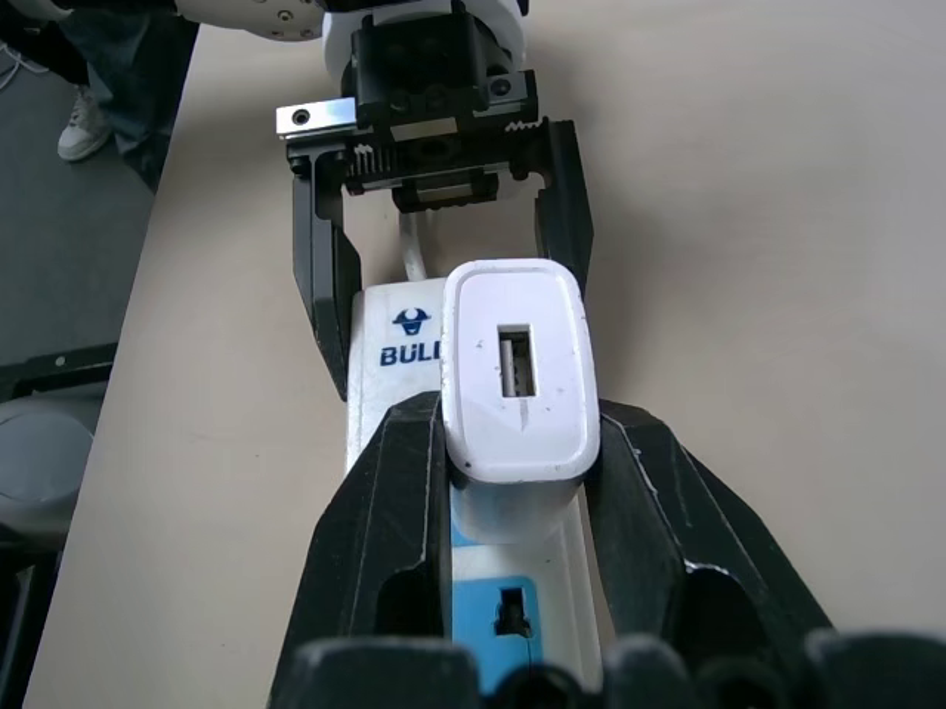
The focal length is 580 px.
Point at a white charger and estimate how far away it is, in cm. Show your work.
Position in the image: (518, 365)
Edges: (442, 407), (596, 391)
Apparent span = sqrt((596 - 442)^2 + (407 - 391)^2) = 155 px
Real span: about 2.3 cm
Distance from the camera = focal length * real span / apparent span = 580 * 2.3 / 155 = 8.6 cm
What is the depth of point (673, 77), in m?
0.25
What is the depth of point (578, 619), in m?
0.12
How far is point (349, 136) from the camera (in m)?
0.17
